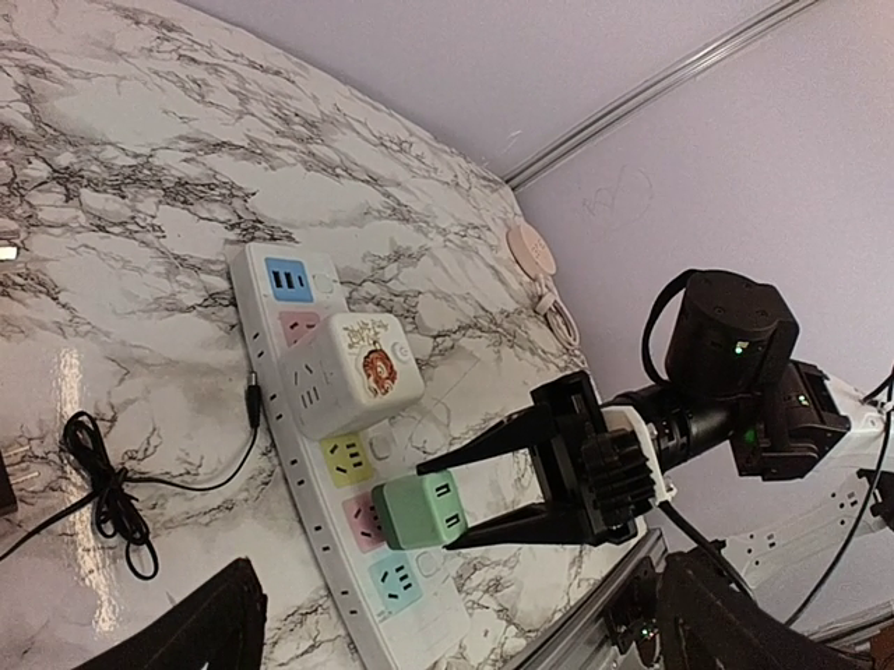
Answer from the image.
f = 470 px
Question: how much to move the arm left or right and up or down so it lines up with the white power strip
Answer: 3.6 cm to the left, 15.9 cm down

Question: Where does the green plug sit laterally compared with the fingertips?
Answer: 2.0 cm to the left

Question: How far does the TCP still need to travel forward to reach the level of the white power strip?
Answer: approximately 10.5 cm

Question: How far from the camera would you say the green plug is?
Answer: approximately 24.2 cm

